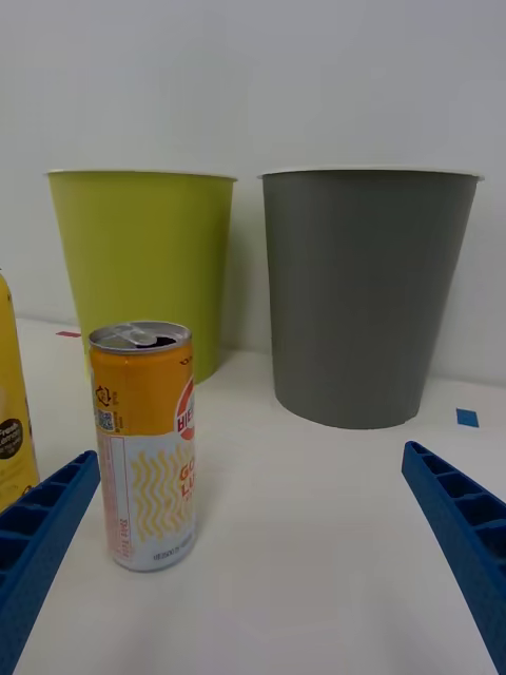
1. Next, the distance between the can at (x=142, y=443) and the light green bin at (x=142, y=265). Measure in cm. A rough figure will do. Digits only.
24
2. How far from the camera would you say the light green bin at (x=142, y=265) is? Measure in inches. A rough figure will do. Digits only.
16
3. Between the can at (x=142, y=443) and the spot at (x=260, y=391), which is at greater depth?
spot at (x=260, y=391)
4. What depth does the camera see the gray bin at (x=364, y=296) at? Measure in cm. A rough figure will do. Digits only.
35
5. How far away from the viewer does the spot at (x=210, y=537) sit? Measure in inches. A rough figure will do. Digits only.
10
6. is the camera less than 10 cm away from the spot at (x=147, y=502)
no
